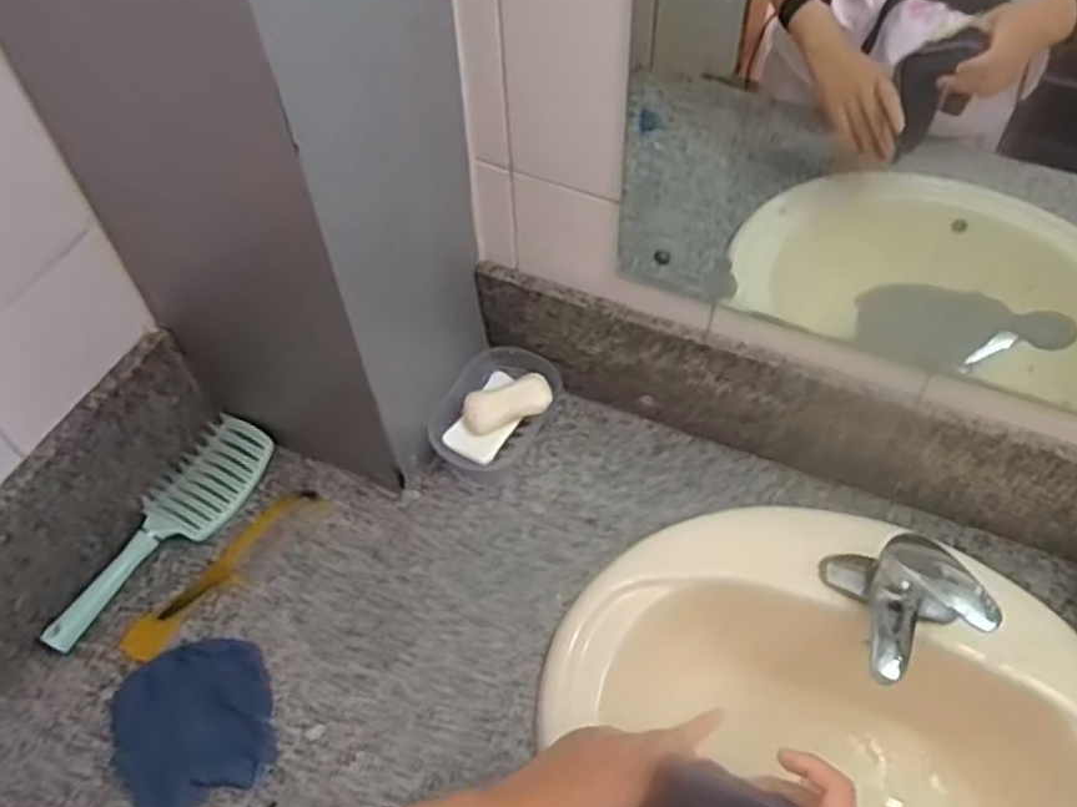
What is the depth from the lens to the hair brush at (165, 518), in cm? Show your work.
Opposite edges: (260, 430), (52, 651)
True size parallel to the image plane ≈ 28.6 cm
Apparent size = √((260 - 52)² + (651 - 430)²) = 303 px
Focal length ≈ 860 px
Distance from the camera = focal length × true size / apparent size = 860 × 28.6 / 303 = 81.2 cm
